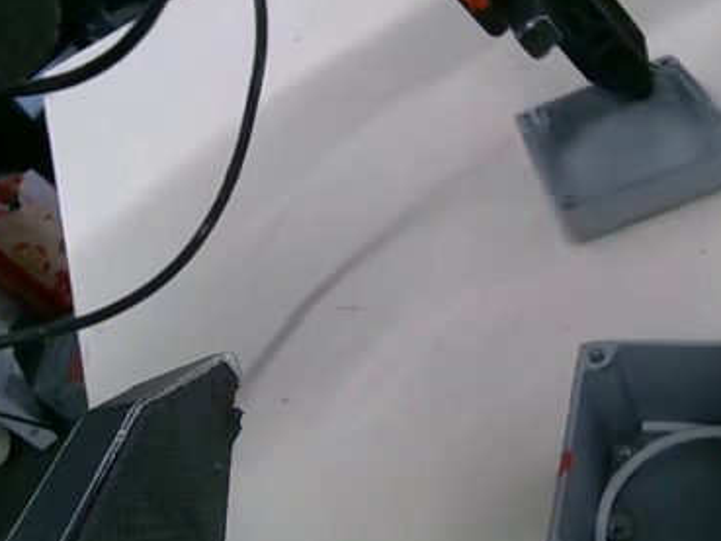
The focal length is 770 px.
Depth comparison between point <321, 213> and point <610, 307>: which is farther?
Point <321, 213>
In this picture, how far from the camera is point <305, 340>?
29.9 cm
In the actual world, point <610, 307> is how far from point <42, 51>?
21.5 cm
